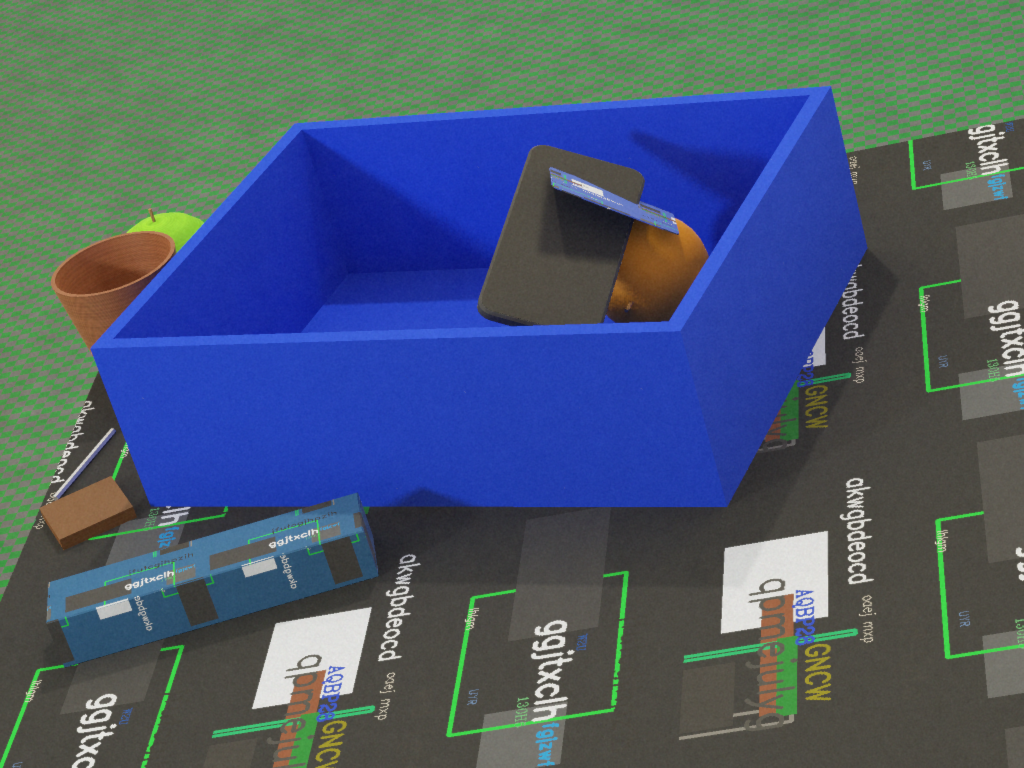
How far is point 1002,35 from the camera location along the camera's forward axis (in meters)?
3.90

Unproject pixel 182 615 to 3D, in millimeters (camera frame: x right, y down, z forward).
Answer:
(-195, 137, 1672)

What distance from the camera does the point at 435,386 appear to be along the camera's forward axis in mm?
1676

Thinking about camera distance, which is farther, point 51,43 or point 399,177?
point 51,43

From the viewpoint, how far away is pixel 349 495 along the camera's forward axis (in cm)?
169.9

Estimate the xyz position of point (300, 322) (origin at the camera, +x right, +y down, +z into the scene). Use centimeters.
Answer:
(-14.8, -4.3, 197.3)

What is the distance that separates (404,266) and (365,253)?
1.20 inches

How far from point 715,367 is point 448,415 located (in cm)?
16.7

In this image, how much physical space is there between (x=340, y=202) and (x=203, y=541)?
383 mm

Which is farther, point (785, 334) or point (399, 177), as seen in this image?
point (399, 177)

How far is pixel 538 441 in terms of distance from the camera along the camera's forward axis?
1.67 meters

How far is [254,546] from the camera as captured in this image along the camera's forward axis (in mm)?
1676

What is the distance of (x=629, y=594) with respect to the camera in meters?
1.59

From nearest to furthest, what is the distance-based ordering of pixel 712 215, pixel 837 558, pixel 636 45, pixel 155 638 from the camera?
pixel 837 558 < pixel 155 638 < pixel 712 215 < pixel 636 45

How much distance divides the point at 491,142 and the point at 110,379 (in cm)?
32.5

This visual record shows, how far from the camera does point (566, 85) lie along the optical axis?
414.5 centimetres

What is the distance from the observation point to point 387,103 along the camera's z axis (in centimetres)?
426.2
